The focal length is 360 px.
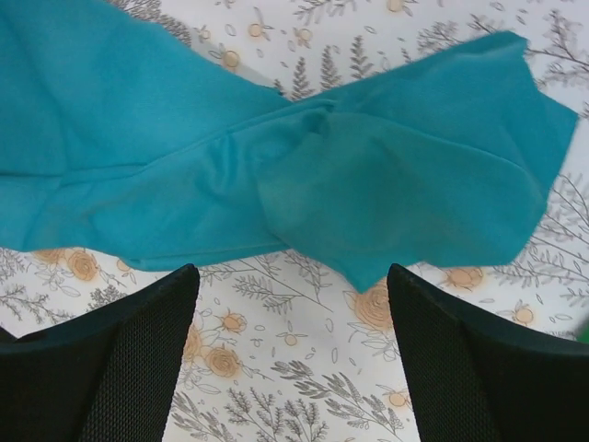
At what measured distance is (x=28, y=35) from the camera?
0.250 metres

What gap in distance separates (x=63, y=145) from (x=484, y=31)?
12.00 inches

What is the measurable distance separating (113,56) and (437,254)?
0.789 feet

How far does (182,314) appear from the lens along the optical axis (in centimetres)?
12.7

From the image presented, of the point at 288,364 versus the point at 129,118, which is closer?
the point at 129,118

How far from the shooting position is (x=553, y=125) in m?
0.198

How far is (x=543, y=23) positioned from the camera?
197 millimetres

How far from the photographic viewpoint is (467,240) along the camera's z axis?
7.91 inches

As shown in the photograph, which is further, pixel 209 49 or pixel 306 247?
pixel 209 49

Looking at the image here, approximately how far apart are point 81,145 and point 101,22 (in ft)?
0.271

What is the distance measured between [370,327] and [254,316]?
88 millimetres

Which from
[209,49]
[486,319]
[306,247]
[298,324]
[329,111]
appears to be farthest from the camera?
[298,324]

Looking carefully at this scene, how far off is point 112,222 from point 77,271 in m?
0.101

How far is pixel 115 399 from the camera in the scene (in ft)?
0.265

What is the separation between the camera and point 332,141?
19.6cm

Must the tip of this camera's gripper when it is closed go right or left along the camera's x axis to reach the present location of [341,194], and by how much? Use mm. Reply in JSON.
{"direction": "right", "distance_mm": 28}

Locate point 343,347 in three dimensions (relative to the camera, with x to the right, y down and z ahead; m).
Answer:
(0.036, 0.090, 0.267)

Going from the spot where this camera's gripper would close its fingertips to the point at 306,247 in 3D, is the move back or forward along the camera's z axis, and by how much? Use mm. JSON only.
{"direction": "forward", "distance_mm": 74}

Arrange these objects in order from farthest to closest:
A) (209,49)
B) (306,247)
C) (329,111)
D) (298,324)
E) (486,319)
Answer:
(298,324), (209,49), (306,247), (329,111), (486,319)

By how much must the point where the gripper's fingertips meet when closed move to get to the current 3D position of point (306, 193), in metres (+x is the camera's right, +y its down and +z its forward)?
(0.008, -0.037, 0.053)

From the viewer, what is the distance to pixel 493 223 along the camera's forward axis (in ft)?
0.635

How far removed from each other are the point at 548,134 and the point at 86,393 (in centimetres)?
23.6

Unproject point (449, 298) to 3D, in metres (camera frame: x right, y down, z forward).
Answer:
(0.045, 0.021, 0.104)

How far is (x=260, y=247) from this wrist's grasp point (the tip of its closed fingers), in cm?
9.6

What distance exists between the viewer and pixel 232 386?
0.299 meters

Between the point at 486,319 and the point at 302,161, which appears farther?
the point at 302,161

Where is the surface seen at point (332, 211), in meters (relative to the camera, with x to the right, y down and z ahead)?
(0.021, -0.008, 0.205)
